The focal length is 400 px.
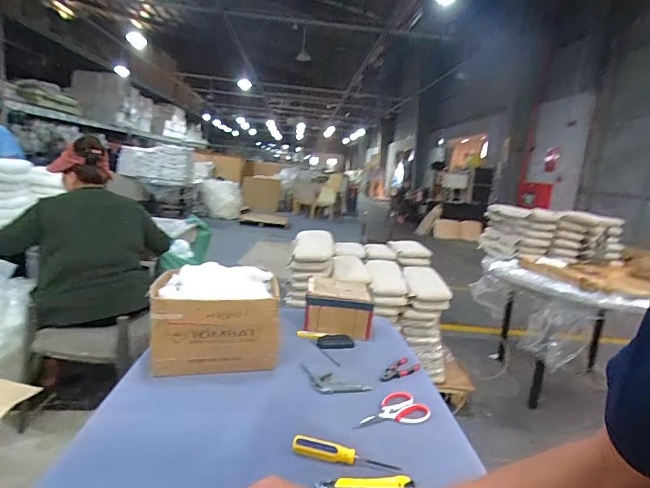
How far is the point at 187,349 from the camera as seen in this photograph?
93.6 cm

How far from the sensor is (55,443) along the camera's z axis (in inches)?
70.15

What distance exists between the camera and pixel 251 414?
810mm

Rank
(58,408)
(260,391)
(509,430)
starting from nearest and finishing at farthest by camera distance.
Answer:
(260,391) → (58,408) → (509,430)

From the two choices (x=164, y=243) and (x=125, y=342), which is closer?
(x=125, y=342)

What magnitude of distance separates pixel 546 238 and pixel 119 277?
2.457 m

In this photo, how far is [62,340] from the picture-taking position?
1.733 metres

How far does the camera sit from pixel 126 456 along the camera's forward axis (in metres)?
0.686

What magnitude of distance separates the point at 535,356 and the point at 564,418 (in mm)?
479

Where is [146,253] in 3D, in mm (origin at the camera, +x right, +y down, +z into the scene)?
(-978, 55, 2171)

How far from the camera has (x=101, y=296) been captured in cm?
202.5

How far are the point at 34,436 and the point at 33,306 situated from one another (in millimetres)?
590

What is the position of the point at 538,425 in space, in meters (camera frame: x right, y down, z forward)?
(1.235, 1.052, 2.288)

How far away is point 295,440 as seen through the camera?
0.732 metres

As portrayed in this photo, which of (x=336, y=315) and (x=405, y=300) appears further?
(x=405, y=300)

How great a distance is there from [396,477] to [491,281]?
198.7 centimetres

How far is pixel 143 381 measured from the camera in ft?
3.038

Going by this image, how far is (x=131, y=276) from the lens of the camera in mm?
2075

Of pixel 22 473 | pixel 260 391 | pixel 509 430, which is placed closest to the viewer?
pixel 260 391

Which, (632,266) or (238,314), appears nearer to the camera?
(238,314)

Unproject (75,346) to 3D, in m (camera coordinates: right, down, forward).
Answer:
(-1.086, 0.448, 1.722)

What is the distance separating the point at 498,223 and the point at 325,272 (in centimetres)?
128.1

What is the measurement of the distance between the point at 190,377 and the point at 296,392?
25.9 centimetres
